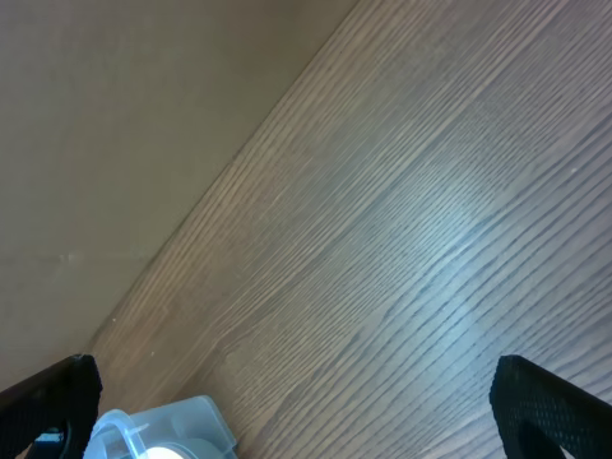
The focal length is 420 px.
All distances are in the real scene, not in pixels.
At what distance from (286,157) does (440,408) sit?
301 mm

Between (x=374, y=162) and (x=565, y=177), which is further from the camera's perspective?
(x=374, y=162)

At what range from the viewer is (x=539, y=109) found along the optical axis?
36.0 cm

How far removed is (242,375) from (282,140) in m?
0.278

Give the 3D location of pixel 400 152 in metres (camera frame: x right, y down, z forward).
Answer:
(0.094, -0.076, 0.413)

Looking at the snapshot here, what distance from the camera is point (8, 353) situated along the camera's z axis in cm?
50.7

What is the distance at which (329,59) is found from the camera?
1.491ft

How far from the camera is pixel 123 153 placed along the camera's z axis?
394 millimetres

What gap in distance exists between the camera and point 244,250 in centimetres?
49.4

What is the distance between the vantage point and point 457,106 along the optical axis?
39.1cm

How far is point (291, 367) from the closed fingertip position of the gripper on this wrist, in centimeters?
38.0

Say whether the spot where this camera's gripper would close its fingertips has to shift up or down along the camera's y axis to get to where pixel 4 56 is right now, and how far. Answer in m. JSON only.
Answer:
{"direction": "up", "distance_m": 0.151}

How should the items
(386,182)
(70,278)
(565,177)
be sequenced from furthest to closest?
1. (70,278)
2. (386,182)
3. (565,177)

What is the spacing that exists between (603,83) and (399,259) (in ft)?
0.723

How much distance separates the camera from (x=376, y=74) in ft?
1.406

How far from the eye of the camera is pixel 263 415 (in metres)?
0.469

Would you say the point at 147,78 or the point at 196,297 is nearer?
the point at 147,78

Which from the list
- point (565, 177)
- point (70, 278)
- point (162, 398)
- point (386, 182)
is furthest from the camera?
point (162, 398)

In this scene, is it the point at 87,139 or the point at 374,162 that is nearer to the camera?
the point at 87,139

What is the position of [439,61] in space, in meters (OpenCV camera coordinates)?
(0.128, -0.161, 0.401)

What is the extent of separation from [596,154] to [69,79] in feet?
1.378

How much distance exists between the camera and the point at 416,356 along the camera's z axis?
0.396 metres

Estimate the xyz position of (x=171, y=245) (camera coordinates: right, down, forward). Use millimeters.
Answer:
(-181, 21, 548)

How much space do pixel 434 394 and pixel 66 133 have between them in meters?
0.399

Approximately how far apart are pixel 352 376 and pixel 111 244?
12.39 inches

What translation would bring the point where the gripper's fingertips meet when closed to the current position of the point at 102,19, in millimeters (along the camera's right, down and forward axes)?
(-143, -187, 196)

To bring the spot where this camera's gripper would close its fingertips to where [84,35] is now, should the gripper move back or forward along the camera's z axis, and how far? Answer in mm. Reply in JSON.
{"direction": "forward", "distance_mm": 196}
